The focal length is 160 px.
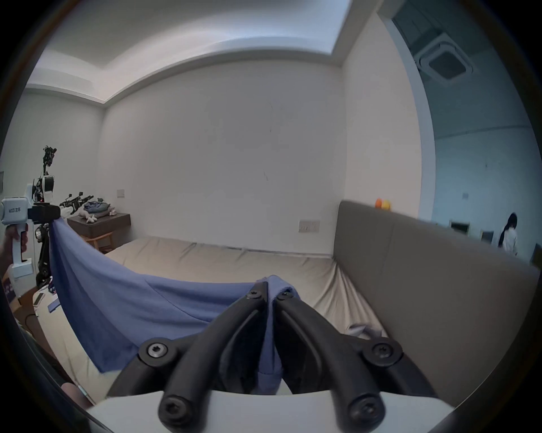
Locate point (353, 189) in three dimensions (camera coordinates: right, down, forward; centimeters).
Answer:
(64.3, -21.6, 113.8)

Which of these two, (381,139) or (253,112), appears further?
(253,112)

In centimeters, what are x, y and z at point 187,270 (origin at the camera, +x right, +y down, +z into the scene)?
(-61.9, 39.8, 104.9)

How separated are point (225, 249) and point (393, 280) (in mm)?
1284

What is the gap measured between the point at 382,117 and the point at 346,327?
1.209m

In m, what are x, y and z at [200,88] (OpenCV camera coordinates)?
(-0.750, -1.356, 1.224)

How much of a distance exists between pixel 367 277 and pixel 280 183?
0.954 meters

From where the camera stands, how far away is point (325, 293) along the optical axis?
37.89 inches

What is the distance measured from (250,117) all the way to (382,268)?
148.4 cm

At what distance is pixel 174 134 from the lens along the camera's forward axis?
1288 mm

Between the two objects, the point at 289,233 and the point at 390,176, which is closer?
the point at 390,176

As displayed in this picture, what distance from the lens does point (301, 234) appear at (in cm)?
135.8

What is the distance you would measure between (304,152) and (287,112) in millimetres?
421

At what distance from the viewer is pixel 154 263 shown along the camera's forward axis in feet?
3.309

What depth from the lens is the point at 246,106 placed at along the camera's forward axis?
124.4 cm

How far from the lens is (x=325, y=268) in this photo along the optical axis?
4.418 ft

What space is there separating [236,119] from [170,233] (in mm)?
1264

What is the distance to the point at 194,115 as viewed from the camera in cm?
126.3

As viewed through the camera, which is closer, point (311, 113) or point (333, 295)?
point (333, 295)

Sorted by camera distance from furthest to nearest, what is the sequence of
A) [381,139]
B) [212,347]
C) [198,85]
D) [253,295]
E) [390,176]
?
[198,85]
[381,139]
[390,176]
[253,295]
[212,347]

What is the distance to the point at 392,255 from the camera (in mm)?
537

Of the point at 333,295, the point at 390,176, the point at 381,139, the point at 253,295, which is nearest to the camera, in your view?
the point at 253,295

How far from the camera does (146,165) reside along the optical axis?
1.331 metres
